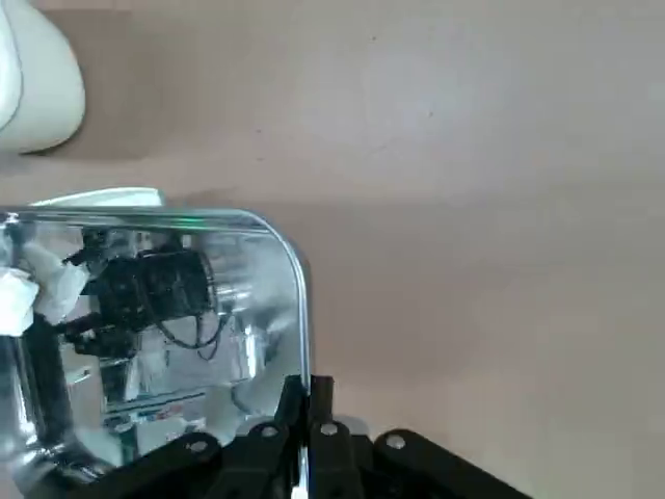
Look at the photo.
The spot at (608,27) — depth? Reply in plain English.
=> Roughly 464 mm from the viewpoint.
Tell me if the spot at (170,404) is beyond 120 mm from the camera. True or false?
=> true
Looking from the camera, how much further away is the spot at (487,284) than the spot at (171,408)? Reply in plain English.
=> By about 270 mm.
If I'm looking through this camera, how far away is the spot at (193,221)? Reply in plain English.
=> Around 180 mm.
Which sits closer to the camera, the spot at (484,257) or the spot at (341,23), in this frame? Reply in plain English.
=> Looks like the spot at (341,23).
